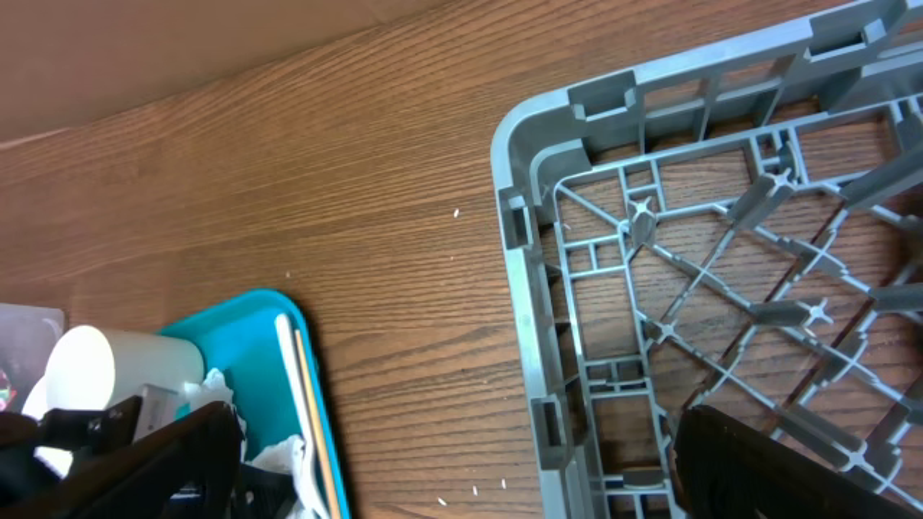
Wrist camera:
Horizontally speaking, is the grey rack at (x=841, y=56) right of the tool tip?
yes
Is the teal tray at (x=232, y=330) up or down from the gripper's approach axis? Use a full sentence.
To aim directly at the teal tray at (x=232, y=330), the end effector must shift, in its own frame, down.
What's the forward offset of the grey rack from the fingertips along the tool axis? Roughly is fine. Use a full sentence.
The approach-axis offset between the TCP and the grey rack is 14 centimetres.
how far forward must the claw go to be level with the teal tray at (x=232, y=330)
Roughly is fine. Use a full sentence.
The along-axis distance from the fingertips to the teal tray works out to 26 centimetres.
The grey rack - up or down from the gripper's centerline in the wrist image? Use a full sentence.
In the gripper's camera frame, the direction toward the grey rack is up.
